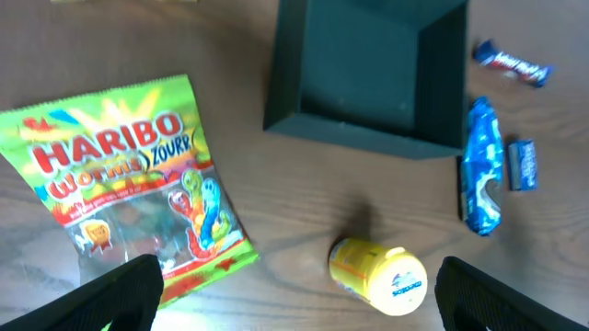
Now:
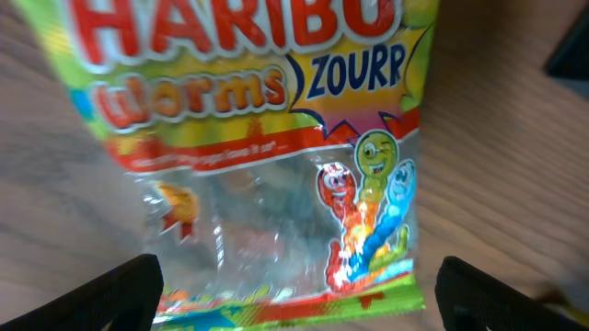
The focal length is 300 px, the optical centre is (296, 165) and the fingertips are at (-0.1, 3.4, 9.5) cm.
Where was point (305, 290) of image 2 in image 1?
[181, 260]
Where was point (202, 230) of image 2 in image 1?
[114, 244]
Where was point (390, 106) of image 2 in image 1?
[190, 159]
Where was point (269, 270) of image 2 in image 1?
[158, 255]
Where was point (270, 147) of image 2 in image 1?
[139, 188]
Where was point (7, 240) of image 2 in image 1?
out of view
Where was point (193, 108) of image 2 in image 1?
[97, 179]
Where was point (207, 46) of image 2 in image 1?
[99, 155]
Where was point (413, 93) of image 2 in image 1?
[203, 152]
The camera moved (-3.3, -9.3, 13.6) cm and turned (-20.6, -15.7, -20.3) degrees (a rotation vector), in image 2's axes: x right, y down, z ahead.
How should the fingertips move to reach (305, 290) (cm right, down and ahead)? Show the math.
Match in image 1: (181, 260)
Lens distortion: small
With the camera's turn undone = (181, 260) rotated by (20.6, 15.7, 20.3) degrees = (264, 121)
Disparity in y = 121 - 290 = -169 px
Pixels from centre = 121 - 165 = -44 px
Depth = (focal length · move down - pixels from centre · move ahead) / disparity = (300 · (-9.3) - (-44) · 13.6) / (-169) = (-2790 - (-598.4)) / (-169) = -2191.6 / (-169) = 13.0 cm
Right of the camera = (x - centre x) · depth / focal length = (305 - 296) · 13.0 / 300 = 0.4 cm
Down from the camera = (y - centre y) · depth / focal length = (290 - 165) · 13.0 / 300 = 5.4 cm
From the fingertips = (right, down, depth) - fingertips = (0.4, 5.4, 13.0) - (-0.1, 3.4, 9.5) = (0.5, 2.0, 3.5) cm
Between the fingers? no
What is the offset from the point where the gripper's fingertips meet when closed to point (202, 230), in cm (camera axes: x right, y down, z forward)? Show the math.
Match in image 1: (114, 244)
Lens distortion: small
With the camera's turn undone = (114, 244) rotated by (20.6, 15.7, 20.3) degrees = (215, 86)
Disparity in y = 86 - 230 = -144 px
Pixels from centre = 86 - 165 = -79 px
Depth = (focal length · move down - pixels from centre · move ahead) / disparity = (300 · (-9.3) - (-79) · 13.6) / (-144) = (-2790 - (-1074.4)) / (-144) = -1715.6 / (-144) = 11.9 cm
Right of the camera = (x - centre x) · depth / focal length = (202 - 296) · 11.9 / 300 = -3.7 cm
Down from the camera = (y - centre y) · depth / focal length = (230 - 165) · 11.9 / 300 = 2.6 cm
From the fingertips = (right, down, depth) - fingertips = (-3.7, 2.6, 11.9) - (-0.1, 3.4, 9.5) = (-3.6, -0.8, 2.4) cm
Between the fingers? no
